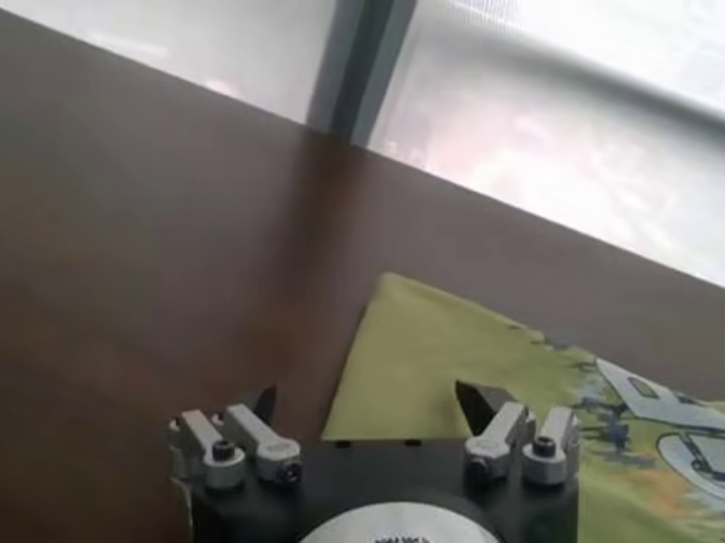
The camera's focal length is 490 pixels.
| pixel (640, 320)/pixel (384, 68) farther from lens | pixel (384, 68) |
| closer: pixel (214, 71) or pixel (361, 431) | pixel (361, 431) |
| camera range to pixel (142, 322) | 22.6 cm |
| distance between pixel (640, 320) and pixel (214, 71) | 65.3 cm |
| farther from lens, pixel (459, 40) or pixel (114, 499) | pixel (459, 40) |
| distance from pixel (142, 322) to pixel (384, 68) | 58.4 cm |
